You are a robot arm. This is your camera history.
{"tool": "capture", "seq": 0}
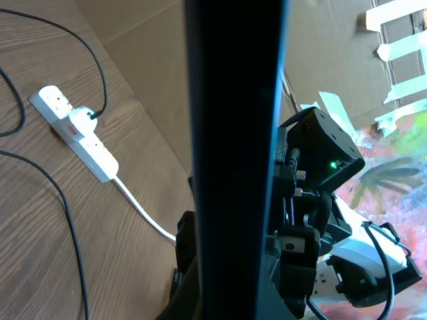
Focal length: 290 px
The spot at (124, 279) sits 22 inches from the camera.
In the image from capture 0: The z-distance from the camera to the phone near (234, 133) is 2 inches.
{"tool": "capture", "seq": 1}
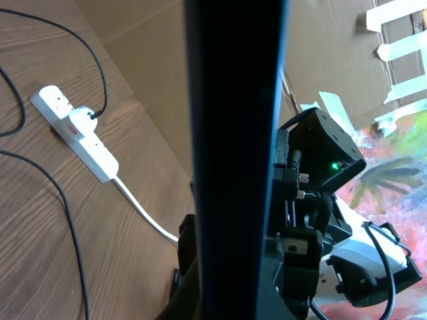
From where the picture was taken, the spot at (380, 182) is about 42 inches away.
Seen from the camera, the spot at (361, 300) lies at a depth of 16 inches.
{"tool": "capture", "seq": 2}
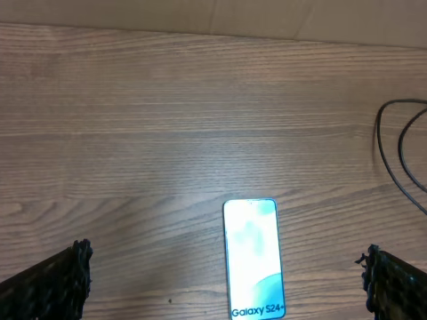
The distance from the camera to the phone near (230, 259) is 15 inches.
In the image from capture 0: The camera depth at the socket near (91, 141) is 23 inches.
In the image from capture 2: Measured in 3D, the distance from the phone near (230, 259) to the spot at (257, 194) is 4 inches.
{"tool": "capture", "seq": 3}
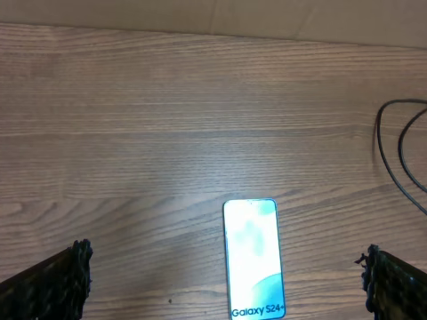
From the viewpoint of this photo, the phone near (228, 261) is 15 inches away.
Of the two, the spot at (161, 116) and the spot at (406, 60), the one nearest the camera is the spot at (161, 116).
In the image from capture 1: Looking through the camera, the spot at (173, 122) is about 38 inches away.
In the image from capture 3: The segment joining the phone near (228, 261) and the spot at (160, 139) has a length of 7 inches.
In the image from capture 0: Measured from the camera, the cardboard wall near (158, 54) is 35 inches away.
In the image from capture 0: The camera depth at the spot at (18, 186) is 17 inches.
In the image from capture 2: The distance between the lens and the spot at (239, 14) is 17 inches.
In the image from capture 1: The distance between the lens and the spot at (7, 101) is 19 inches.
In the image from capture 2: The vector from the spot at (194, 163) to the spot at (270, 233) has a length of 6 inches.
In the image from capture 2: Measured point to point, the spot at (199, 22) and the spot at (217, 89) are 4 inches apart.
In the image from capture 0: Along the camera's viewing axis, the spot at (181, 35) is 34 inches out.
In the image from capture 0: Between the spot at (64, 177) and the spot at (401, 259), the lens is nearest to the spot at (401, 259).
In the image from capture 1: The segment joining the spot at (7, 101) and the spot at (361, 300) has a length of 25 inches.
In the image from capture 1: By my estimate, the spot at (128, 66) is 35 inches from the camera.
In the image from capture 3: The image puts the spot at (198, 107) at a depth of 17 inches.
